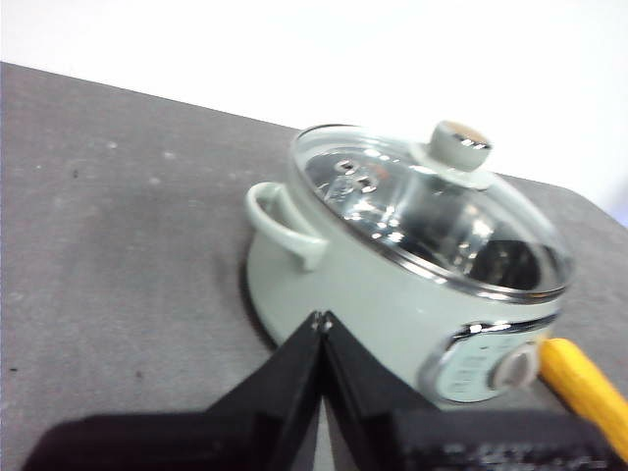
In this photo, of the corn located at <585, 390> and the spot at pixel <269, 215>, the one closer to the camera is the spot at pixel <269, 215>.
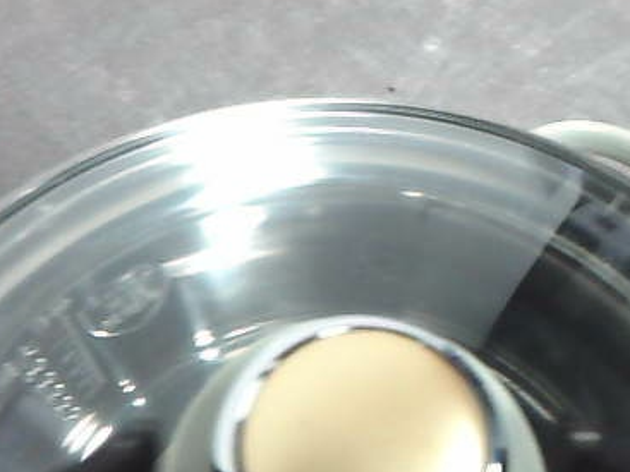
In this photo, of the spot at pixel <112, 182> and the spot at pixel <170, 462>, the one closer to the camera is the spot at pixel <170, 462>.
